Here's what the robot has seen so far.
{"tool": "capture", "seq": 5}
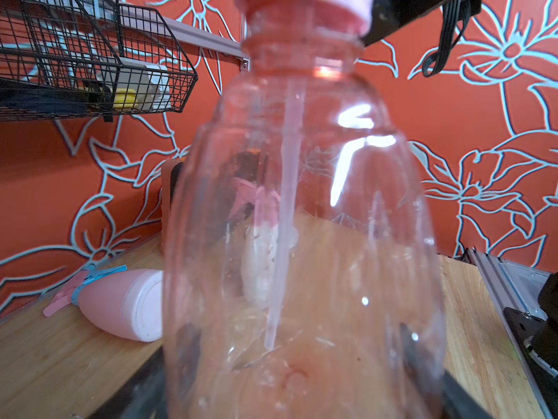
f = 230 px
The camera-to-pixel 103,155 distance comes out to 44.5 centimetres.
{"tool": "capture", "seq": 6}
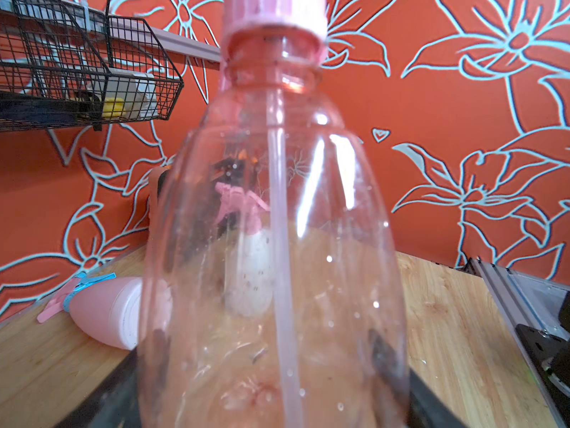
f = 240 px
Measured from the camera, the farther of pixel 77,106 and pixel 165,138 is pixel 165,138.
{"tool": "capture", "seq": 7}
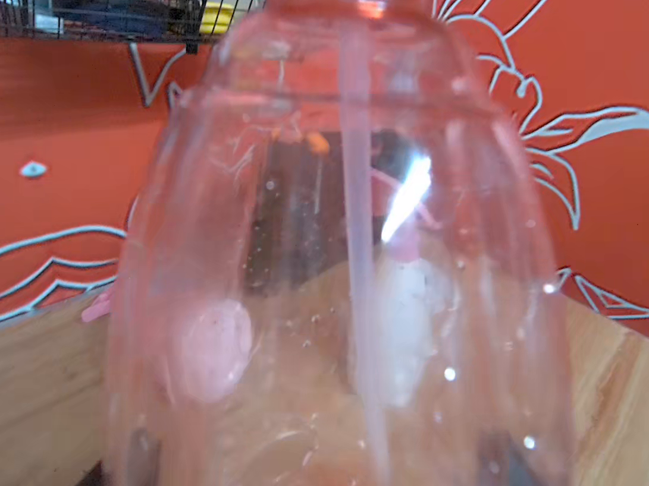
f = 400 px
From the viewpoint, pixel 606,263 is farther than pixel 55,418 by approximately 26.9 centimetres.
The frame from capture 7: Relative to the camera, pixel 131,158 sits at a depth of 45.4 centimetres.
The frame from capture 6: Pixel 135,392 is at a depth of 7.2 centimetres.
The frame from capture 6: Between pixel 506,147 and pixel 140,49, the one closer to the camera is pixel 140,49.
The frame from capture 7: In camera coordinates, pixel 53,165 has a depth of 40.1 centimetres.
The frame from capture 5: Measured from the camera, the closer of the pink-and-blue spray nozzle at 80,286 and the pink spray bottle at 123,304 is the pink spray bottle.
